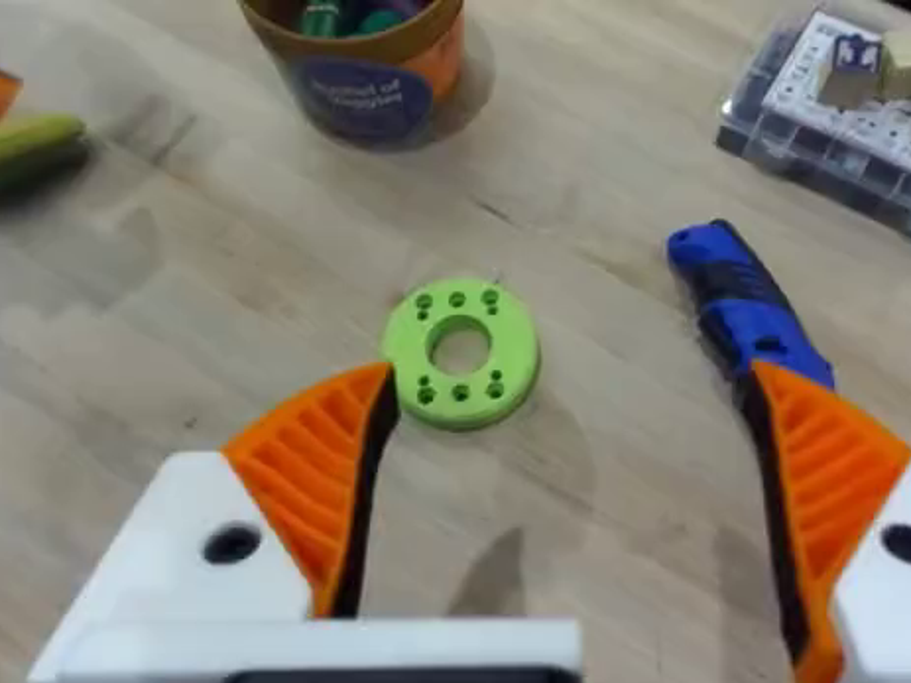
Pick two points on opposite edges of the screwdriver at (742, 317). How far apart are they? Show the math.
True span ≈ 4.8 cm
Endpoints: (709, 340), (781, 292)
Span in the image = sqrt((781 - 709)^2 + (340 - 292)^2) = 87 px
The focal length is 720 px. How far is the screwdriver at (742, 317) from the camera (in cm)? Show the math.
Depth = focal length * true span / span in the image = 720 * 4.8 / 87 = 39.7 cm
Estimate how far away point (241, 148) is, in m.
0.484
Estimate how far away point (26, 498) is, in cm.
39.6
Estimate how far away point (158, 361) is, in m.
0.427
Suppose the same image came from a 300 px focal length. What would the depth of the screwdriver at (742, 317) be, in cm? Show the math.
Depth = focal length * true span / span in the image = 300 * 4.8 / 87 = 16.6 cm
